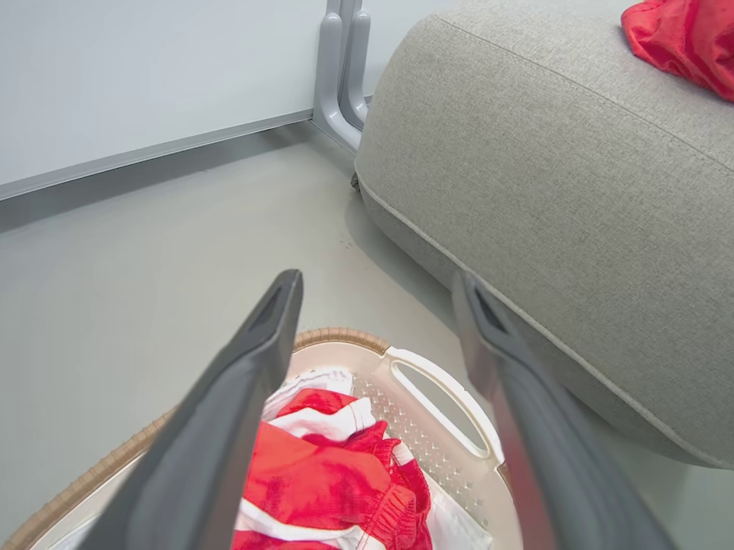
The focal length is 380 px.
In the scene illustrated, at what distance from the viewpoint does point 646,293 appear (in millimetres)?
313

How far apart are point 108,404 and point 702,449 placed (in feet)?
1.893

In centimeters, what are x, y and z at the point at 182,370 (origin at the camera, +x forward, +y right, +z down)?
(40.8, -20.0, 10.4)

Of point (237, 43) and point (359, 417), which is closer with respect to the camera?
point (359, 417)

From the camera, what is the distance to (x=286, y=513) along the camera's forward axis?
25.9cm

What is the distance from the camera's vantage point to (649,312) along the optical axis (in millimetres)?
318

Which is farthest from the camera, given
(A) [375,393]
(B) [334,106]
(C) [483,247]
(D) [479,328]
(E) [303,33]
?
(B) [334,106]

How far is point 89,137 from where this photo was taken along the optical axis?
452mm

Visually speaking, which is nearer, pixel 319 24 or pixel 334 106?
pixel 319 24

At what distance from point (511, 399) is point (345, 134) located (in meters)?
0.661

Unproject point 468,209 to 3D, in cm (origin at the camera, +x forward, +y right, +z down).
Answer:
(39.8, 10.9, -7.0)

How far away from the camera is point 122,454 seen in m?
0.223

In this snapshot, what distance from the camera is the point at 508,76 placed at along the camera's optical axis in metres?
0.334

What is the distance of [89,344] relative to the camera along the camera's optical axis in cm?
40.3

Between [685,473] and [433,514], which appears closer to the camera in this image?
[433,514]

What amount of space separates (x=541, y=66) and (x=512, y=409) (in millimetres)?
354

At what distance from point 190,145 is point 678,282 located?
0.614 meters

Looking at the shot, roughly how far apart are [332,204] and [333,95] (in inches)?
8.19

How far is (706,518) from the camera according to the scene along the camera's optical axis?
0.428 m

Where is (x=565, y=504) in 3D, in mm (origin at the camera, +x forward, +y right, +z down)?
(55, 30, 34)

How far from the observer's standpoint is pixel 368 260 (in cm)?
57.2

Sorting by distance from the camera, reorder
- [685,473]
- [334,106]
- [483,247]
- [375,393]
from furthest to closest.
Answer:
[334,106] > [685,473] > [483,247] > [375,393]

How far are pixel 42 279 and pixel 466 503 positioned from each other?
518 mm
